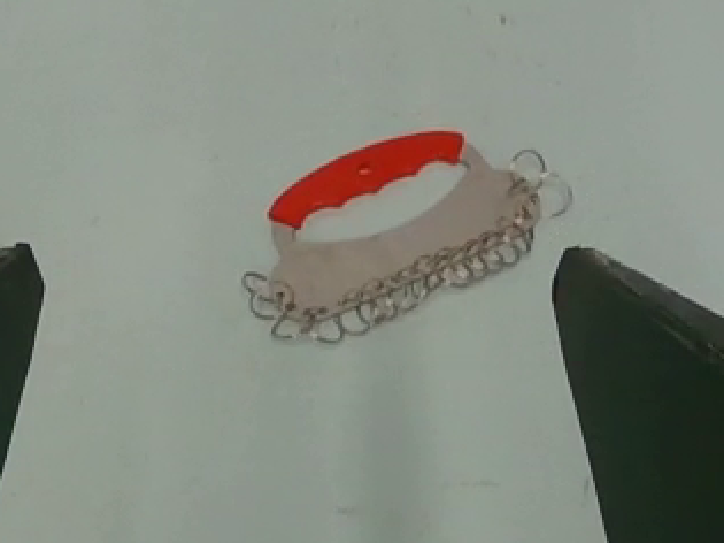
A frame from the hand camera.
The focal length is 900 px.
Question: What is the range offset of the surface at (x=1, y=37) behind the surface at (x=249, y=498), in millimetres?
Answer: 152 mm

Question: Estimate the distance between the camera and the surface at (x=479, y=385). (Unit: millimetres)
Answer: 432 mm

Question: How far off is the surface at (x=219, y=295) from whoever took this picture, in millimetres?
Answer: 463 mm

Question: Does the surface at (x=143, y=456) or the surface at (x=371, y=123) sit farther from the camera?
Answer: the surface at (x=371, y=123)

